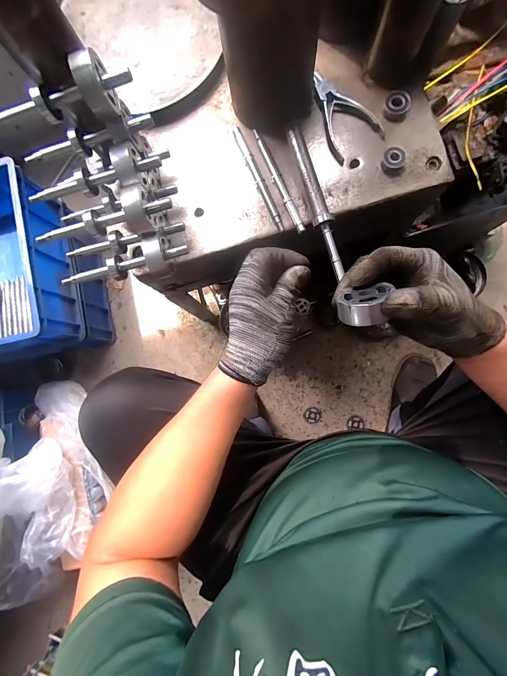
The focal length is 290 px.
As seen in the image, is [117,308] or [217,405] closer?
[217,405]

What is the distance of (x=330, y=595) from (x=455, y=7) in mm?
624

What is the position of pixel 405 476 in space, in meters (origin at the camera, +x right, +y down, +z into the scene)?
(0.166, 0.151, 0.320)

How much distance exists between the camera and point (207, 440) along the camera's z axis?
0.308 metres

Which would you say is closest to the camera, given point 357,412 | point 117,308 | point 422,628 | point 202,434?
point 422,628

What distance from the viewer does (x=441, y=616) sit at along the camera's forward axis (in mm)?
192

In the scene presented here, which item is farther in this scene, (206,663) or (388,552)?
(388,552)

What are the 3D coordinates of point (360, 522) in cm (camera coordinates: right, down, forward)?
(10.4, 17.8, 28.2)

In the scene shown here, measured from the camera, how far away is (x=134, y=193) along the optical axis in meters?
0.316

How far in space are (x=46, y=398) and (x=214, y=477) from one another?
2.124 feet

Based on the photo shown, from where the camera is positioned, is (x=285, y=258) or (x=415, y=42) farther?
(x=415, y=42)

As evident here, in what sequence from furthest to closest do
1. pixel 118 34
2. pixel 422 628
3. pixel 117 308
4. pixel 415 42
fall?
1. pixel 117 308
2. pixel 118 34
3. pixel 415 42
4. pixel 422 628

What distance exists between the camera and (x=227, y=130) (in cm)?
42.4

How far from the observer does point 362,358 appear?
0.803m

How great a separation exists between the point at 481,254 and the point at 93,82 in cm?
93.4

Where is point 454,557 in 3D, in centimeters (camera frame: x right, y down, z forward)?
(15.9, 17.4, 23.2)

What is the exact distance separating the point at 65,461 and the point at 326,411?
2.199 ft

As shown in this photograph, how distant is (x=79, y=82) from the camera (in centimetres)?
27.3

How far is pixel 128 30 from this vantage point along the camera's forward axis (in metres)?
0.430

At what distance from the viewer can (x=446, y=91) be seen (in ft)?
1.608

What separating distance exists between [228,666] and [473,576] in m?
0.185

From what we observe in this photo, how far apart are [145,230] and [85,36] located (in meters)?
0.357

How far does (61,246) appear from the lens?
29.39 inches
